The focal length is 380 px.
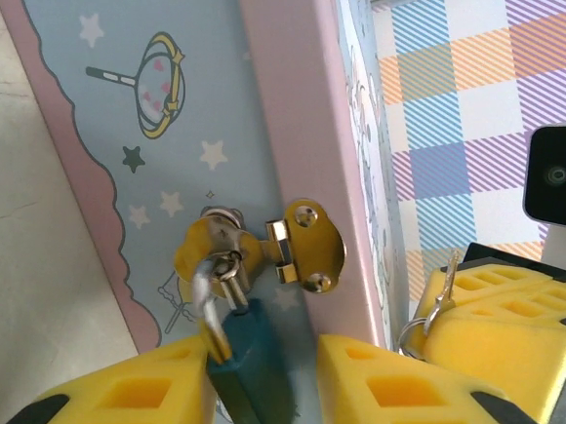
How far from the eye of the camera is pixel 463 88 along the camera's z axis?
0.658 m

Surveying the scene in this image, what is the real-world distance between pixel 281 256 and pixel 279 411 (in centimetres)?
3.7

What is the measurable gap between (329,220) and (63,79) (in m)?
0.072

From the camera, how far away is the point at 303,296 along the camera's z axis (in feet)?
0.285

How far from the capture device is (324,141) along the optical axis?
74 millimetres

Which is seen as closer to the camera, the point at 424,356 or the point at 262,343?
the point at 262,343

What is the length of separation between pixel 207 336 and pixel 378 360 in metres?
0.034

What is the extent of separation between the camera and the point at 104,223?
102 millimetres

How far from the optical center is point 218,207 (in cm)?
8.6

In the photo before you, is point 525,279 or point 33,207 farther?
point 525,279

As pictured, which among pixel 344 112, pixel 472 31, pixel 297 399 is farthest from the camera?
pixel 472 31

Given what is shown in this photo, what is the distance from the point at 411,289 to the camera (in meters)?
0.679

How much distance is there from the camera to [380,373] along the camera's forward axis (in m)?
0.073

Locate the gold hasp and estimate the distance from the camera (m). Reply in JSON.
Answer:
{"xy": [306, 249], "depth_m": 0.082}

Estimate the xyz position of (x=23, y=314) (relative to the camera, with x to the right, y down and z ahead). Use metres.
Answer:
(-0.060, 0.024, 0.085)

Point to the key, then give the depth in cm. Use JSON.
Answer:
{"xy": [448, 292], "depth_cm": 11.9}

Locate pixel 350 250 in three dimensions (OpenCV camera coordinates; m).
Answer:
(0.014, 0.008, 0.080)

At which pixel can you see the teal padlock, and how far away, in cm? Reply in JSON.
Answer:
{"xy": [252, 368], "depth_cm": 7.7}

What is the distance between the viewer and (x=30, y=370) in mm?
85

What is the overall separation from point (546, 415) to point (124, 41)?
0.467 feet
